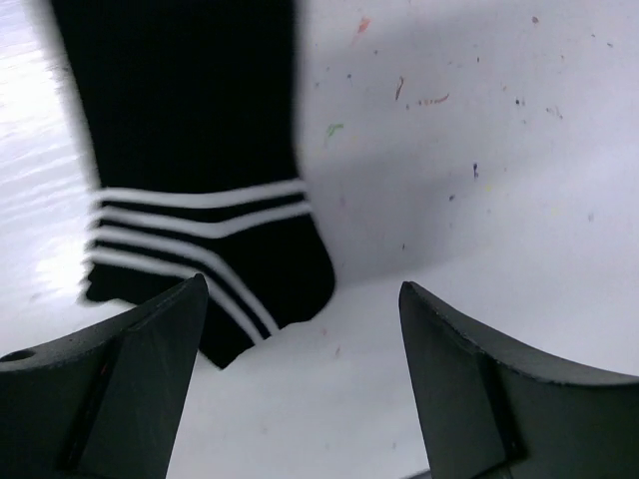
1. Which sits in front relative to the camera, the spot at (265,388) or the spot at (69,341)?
the spot at (69,341)
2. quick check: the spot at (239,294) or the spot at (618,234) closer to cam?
the spot at (239,294)
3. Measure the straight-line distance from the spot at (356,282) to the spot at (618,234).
14.6 centimetres
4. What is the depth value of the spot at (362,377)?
20.5 centimetres
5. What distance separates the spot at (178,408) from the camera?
12.1 centimetres
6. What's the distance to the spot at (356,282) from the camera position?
18.4 centimetres
